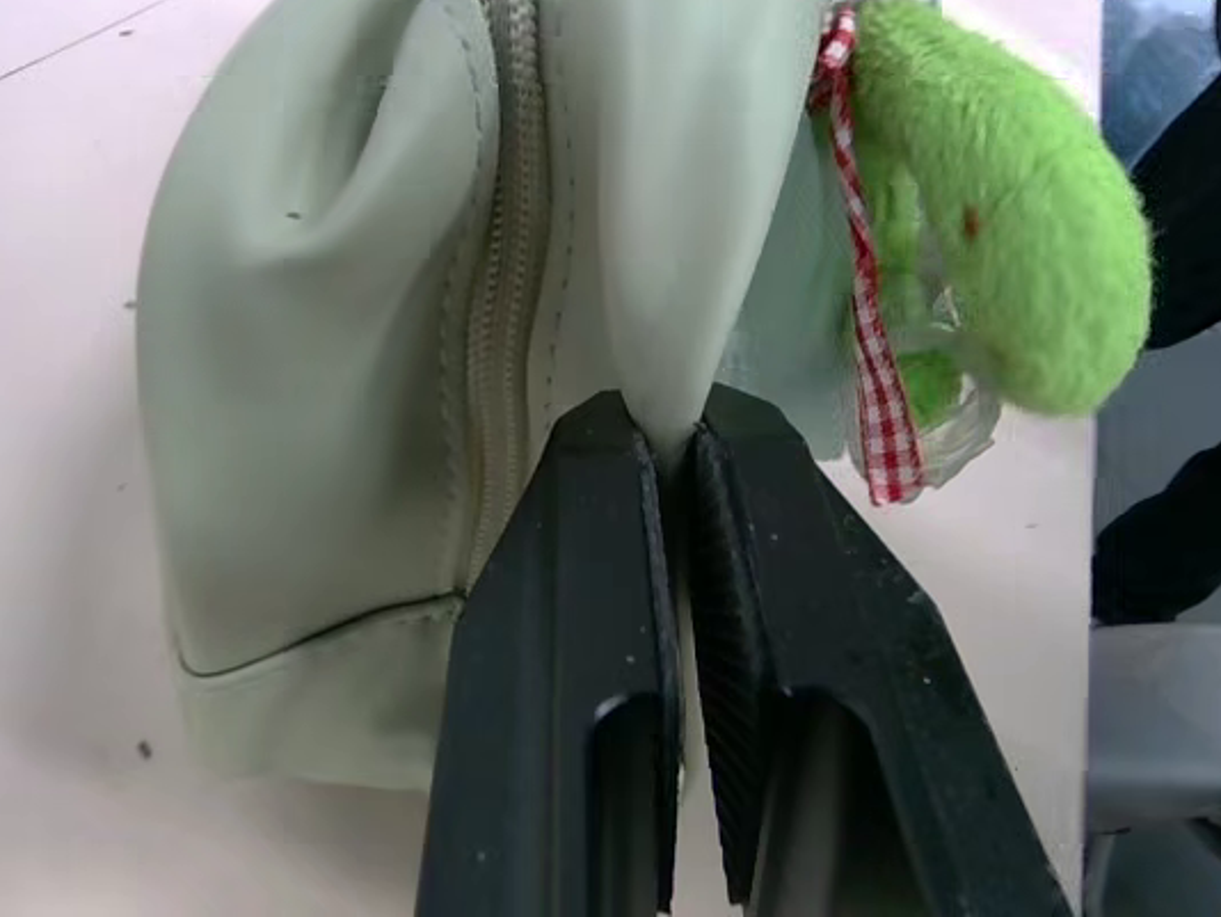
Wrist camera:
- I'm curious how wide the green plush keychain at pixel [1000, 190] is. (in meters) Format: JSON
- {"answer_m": 0.029}
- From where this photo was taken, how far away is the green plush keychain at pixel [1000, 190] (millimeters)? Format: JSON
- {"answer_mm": 91}
